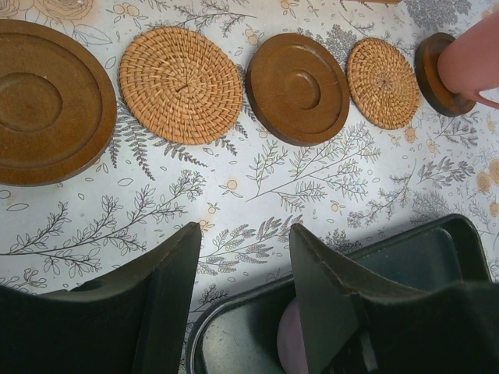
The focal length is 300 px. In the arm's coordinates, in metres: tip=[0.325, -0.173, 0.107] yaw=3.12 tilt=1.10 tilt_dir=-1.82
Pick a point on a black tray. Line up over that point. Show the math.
Black tray: pixel (232, 339)
Where the gripper would land: (194, 234)
Gap right in the picture ≈ 0.033 m
Gap up in the picture ≈ -0.080 m
Picture right, in the arm's axes = (cos(yaw), sin(yaw)) = (cos(3.12), sin(3.12)) = (-1.000, 0.022)
Picture up, in the arm's axes = (-sin(yaw), cos(yaw)) = (-0.022, -1.000)
Move = gap right · picture right + gap up · picture up = 0.033 · (-1.000, 0.022) + (-0.080) · (-0.022, -1.000) = (-0.031, 0.081) m
New position = tip + move = (0.325, -0.173) + (-0.031, 0.081) = (0.294, -0.092) m
Length of the move = √((-0.031)² + 0.081²) = 0.087 m
Lined up before moving (within 0.02 m)? 0.087 ≥ 0.02, so no
